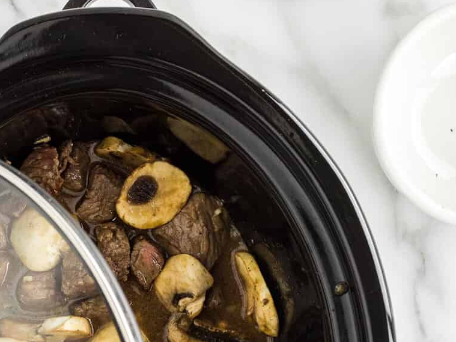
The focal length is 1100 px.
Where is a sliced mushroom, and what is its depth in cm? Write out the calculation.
Position in the image: (256, 294)
Opposite edges: (241, 251), (271, 335)
Size in the image = √((271 - 241)² + (335 - 251)²) = 89 px
Physical size ≈ 4.5 cm
Distance = focal length · physical size / size in the image = 1100 · 4.5 / 89 = 55.6 cm
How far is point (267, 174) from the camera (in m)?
0.509
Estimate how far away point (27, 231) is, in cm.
44.0
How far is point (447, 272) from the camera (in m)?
0.609
